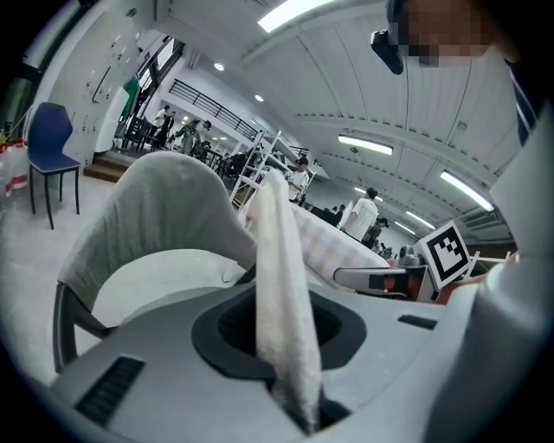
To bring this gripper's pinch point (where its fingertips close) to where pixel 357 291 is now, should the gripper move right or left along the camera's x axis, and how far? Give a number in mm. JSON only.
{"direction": "right", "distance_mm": 111}

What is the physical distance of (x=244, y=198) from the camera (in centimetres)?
274.8

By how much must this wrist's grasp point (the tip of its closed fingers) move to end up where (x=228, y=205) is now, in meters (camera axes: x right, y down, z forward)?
(-0.162, -0.098, 0.293)

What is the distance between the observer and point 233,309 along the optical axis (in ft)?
0.218

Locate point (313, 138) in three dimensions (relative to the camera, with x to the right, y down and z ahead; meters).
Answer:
(1.150, -2.493, 3.537)

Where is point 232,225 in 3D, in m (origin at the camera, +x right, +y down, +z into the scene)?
(-0.143, 0.020, 0.416)

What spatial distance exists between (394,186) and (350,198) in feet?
5.282

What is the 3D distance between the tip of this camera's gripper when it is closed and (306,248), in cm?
43.3

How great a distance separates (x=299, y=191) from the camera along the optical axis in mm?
2546

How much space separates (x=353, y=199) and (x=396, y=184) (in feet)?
5.197

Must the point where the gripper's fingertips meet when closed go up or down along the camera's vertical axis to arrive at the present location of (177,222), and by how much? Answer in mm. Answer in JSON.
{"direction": "up", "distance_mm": 44}

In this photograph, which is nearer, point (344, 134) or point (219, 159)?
point (344, 134)

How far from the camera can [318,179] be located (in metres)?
5.192

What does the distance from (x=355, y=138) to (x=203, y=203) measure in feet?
9.842

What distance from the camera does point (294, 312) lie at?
64 millimetres

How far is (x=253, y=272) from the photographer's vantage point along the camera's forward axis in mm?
439

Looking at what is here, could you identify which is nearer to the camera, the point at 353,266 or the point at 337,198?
the point at 353,266

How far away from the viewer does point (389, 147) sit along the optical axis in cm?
174.7

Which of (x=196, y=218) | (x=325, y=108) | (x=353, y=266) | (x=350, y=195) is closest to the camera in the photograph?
(x=196, y=218)

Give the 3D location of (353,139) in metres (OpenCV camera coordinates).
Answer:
(1.579, -1.628, 2.194)

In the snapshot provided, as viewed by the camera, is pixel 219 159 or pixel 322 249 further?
pixel 219 159

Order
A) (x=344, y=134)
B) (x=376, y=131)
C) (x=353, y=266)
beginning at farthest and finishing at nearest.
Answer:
1. (x=344, y=134)
2. (x=376, y=131)
3. (x=353, y=266)

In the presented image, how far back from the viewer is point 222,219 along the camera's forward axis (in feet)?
1.310

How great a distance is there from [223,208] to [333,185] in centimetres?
544.5

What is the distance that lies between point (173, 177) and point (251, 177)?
2.704 m

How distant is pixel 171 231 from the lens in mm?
306

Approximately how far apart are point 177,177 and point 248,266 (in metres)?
0.350
